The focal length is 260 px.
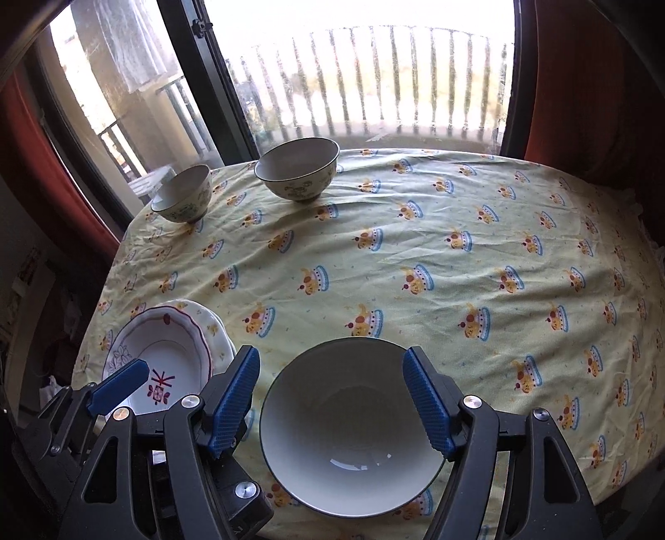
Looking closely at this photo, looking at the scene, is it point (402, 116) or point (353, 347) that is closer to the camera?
point (353, 347)

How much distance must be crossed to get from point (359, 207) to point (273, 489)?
0.355 m

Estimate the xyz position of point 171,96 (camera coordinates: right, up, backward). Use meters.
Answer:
(-1.480, 1.758, -1.539)

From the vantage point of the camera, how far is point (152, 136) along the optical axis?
1650 mm

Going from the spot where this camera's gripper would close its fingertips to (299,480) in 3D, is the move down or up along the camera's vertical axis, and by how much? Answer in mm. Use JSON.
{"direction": "down", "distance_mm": 91}

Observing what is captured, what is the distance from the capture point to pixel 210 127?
53.1cm

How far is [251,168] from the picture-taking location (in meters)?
0.467

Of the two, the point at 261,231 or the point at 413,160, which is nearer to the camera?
the point at 261,231

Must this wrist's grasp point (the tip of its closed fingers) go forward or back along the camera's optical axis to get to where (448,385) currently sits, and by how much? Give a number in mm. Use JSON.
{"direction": "back", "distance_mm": 44}

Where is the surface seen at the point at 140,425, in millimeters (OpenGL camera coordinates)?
(-67, -49, -61)

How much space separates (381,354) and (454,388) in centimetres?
8.7

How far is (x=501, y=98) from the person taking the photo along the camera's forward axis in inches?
15.56

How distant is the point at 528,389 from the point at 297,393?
0.723 ft

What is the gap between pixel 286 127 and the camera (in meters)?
0.600

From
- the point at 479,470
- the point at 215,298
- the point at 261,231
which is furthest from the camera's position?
the point at 261,231

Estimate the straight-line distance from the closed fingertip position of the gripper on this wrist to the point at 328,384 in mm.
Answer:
57

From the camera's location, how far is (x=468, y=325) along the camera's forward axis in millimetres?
231

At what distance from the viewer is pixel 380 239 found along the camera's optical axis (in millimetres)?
309

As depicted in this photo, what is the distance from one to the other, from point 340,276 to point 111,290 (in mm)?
437

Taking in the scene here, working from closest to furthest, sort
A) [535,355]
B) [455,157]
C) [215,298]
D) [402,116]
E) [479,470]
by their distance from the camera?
[479,470] < [535,355] < [215,298] < [455,157] < [402,116]

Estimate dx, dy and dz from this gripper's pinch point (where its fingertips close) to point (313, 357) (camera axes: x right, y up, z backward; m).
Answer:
(-0.013, -0.014, -0.044)

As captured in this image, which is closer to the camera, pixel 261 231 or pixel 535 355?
pixel 535 355

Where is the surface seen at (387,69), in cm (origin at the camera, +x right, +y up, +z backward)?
(13.2, 49.9, -42.6)

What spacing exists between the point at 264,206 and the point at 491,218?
0.345 m

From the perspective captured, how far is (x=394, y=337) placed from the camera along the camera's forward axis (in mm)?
240

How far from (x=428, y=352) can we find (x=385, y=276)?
0.097 m

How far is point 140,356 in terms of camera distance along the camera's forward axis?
0.788 feet
